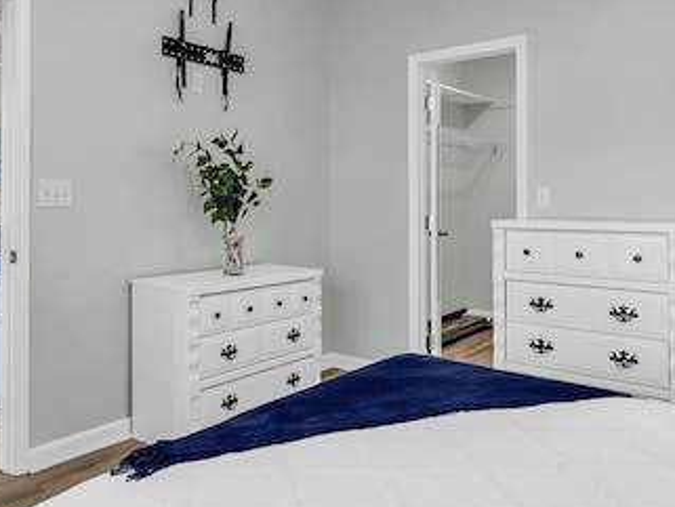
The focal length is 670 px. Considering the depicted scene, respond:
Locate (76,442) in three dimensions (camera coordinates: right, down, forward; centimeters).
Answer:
(-117, 84, 296)

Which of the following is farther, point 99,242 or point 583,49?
point 583,49

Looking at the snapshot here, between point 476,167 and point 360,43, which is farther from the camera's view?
point 476,167

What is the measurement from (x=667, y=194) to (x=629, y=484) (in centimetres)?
244

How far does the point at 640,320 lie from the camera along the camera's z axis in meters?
3.21

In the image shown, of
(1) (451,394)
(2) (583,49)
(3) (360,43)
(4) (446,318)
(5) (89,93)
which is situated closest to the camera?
(1) (451,394)

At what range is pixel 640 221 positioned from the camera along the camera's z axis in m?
3.33

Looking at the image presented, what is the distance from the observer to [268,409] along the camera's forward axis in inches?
67.7

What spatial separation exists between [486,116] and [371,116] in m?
2.24

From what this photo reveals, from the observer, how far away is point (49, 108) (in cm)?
272

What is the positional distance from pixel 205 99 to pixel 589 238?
2.03 meters

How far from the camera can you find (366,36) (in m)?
4.35

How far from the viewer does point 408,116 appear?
165 inches

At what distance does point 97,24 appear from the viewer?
9.56ft

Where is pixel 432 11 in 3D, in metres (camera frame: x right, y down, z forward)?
(0.57, -1.48, 4.07)

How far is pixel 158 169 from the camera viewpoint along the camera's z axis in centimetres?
331

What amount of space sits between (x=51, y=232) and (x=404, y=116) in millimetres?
2325

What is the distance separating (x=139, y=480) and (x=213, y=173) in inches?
93.1

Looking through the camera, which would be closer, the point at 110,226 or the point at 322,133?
the point at 110,226

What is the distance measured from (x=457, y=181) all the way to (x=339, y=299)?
184 centimetres

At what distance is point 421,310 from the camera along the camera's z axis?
4292mm

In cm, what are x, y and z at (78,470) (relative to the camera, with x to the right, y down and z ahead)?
(-110, 91, 283)

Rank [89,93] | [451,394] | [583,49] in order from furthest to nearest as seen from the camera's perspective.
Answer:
1. [583,49]
2. [89,93]
3. [451,394]
